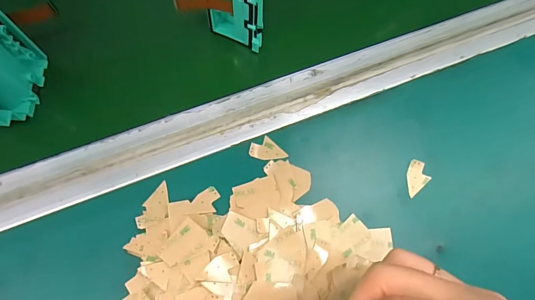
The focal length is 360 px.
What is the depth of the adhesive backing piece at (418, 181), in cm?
25.6
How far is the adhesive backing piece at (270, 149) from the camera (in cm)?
25.6
